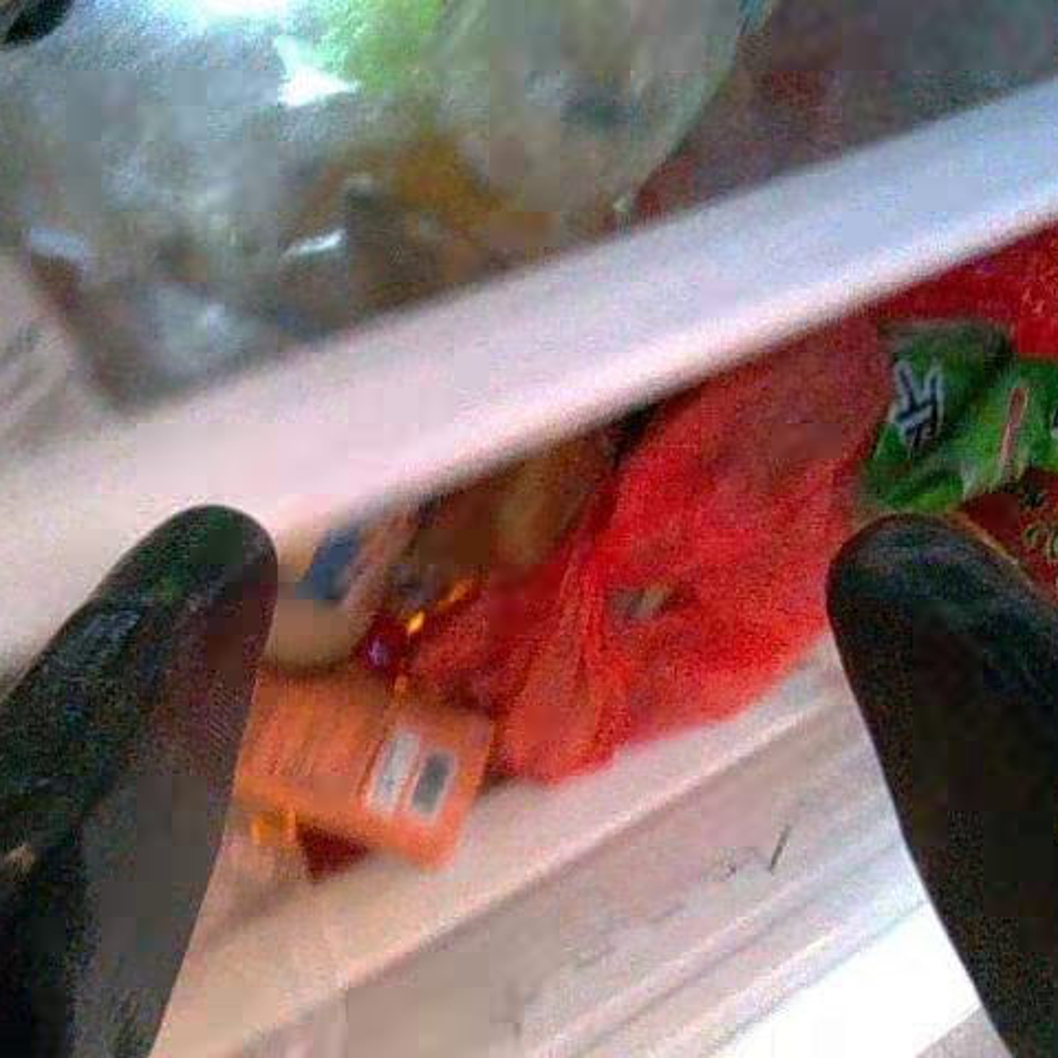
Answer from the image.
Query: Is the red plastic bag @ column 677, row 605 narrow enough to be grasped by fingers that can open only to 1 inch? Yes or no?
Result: no
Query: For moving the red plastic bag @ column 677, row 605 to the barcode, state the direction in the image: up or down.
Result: down
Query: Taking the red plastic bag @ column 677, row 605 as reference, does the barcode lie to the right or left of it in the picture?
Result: left
